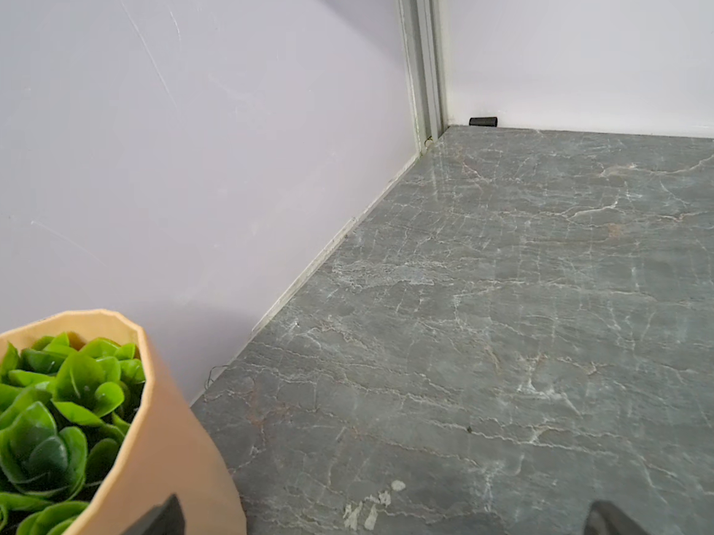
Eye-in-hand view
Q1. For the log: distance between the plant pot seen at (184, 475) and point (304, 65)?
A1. It comes to 34.8 centimeters.

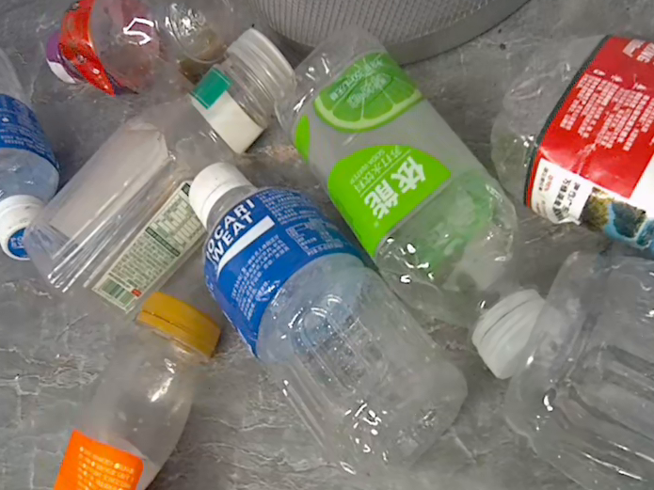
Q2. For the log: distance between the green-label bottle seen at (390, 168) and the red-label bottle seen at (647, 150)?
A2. It comes to 9.4 centimeters.

